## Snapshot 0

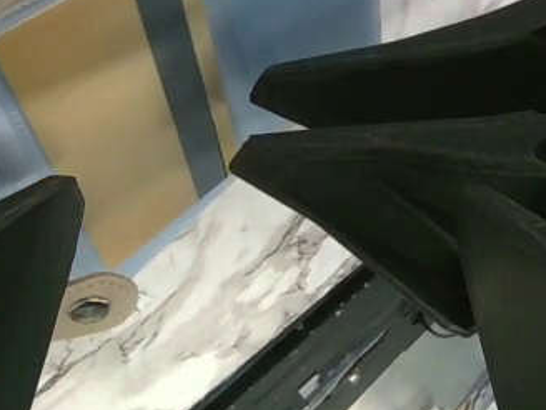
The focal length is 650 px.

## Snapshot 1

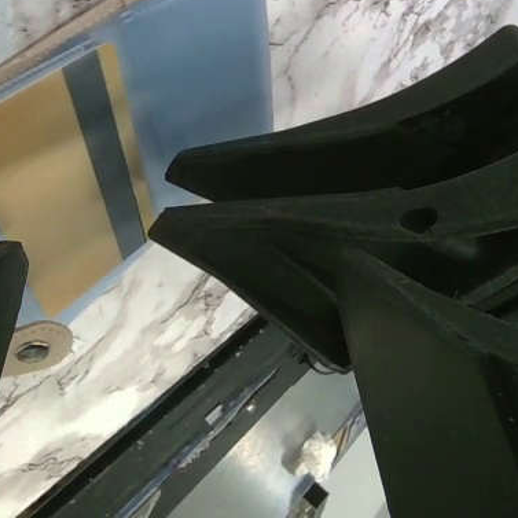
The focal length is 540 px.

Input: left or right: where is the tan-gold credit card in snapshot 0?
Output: left
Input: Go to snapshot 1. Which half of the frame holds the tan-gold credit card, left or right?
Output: left
